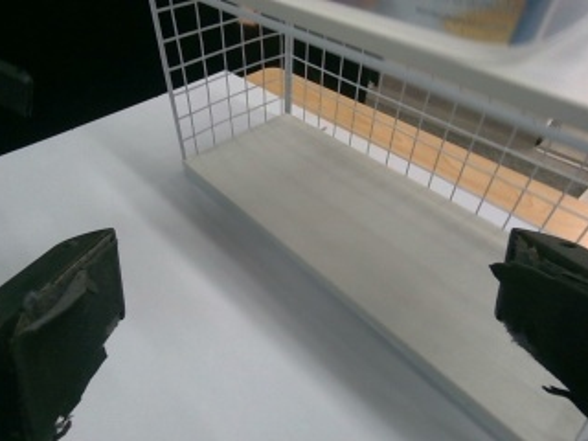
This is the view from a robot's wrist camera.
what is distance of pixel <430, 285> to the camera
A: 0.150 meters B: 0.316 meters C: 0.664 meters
B
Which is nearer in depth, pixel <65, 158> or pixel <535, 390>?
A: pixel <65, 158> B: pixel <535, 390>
B
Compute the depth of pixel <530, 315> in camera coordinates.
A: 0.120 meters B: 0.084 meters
B
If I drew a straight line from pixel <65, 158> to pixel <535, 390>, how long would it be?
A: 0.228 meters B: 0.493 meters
B
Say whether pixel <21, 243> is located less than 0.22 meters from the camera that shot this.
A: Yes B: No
B
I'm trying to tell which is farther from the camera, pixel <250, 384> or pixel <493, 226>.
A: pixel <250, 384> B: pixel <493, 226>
B
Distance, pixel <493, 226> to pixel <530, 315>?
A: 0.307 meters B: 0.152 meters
A
